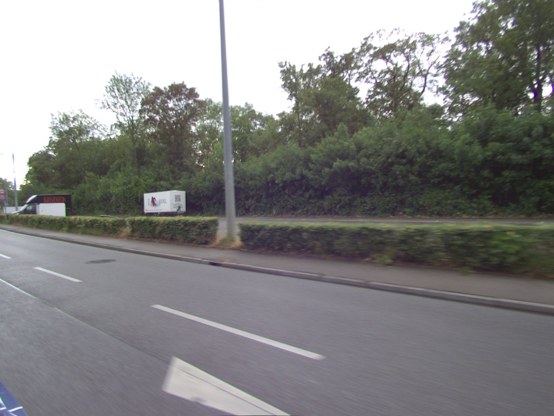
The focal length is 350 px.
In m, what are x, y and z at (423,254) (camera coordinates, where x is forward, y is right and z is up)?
(7.47, 3.10, -0.95)

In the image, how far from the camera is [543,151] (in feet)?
61.1

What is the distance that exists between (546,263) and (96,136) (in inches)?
2680

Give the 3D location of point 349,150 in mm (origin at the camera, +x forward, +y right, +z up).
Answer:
(25591, 5309, 4087)

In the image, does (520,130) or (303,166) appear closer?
(520,130)

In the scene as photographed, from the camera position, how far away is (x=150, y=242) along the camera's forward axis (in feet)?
46.2

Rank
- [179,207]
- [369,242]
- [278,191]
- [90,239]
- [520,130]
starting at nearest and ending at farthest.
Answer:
[369,242], [90,239], [520,130], [278,191], [179,207]

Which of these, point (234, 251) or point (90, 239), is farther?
point (90, 239)

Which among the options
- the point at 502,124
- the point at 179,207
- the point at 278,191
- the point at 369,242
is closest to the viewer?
the point at 369,242

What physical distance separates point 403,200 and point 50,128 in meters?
59.1

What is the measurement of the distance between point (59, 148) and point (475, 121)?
199 feet

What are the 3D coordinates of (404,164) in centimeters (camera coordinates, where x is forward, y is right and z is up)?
(2347, 850, 283)

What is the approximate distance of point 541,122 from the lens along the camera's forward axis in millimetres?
19143

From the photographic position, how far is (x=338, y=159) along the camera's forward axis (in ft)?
82.2

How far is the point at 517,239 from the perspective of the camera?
6.43m

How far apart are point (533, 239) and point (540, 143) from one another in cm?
1599

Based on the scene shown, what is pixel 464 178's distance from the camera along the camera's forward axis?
23.3 metres

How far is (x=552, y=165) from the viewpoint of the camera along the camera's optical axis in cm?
1884

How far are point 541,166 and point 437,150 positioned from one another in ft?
17.6

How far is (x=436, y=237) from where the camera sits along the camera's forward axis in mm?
7308

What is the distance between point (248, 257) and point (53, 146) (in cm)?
6068

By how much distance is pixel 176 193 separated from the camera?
130 ft

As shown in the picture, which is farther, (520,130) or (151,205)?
(151,205)
